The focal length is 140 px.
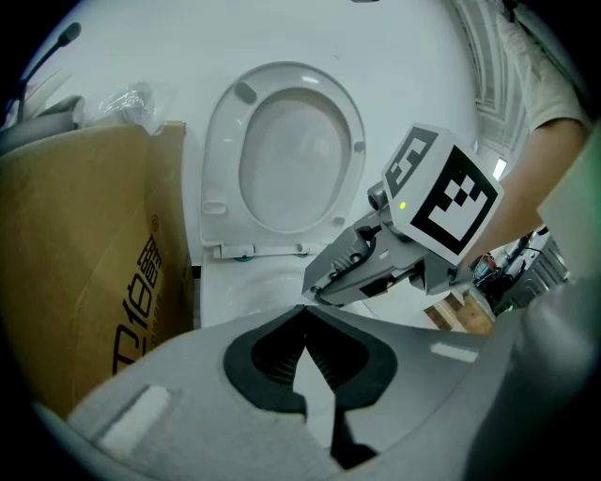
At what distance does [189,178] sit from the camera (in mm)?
367

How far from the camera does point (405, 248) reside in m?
0.094

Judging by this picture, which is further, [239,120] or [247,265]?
[247,265]

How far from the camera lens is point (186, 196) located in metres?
0.392

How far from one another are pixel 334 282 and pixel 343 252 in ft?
0.119

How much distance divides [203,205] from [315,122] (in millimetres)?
268

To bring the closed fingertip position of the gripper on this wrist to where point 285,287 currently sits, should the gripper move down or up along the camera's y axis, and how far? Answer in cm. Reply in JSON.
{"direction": "down", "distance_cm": 10.0}

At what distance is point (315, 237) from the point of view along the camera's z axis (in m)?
0.388

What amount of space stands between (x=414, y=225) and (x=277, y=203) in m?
0.266

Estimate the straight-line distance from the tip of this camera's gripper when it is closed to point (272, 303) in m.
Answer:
0.356

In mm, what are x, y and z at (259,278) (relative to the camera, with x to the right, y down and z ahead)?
(-109, 108, 353)

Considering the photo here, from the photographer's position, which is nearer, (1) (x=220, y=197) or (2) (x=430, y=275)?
(2) (x=430, y=275)

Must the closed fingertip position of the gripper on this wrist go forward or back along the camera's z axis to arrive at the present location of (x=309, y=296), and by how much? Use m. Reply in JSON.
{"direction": "forward", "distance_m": 0.052}

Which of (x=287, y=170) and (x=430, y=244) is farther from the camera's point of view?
(x=287, y=170)

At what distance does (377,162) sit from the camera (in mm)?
636

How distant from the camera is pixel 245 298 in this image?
0.338 m

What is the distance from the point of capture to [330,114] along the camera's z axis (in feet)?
0.777

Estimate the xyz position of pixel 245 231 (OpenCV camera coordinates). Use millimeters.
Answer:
(-117, -12, 285)

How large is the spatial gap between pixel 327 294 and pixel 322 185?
0.839ft

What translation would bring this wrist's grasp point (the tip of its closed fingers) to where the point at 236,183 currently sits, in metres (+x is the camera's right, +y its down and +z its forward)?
(-0.120, -0.146, 0.112)

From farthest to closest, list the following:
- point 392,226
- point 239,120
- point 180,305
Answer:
point 180,305
point 239,120
point 392,226

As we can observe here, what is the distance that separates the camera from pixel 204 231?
23.4 cm

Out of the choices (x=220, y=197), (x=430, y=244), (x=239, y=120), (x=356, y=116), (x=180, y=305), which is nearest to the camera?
(x=430, y=244)

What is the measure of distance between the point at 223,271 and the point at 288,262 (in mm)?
168

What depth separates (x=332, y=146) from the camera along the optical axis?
283 millimetres

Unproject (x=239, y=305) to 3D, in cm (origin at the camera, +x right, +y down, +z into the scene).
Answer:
(-15.2, 17.0, 31.5)

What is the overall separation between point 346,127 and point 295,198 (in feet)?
0.662
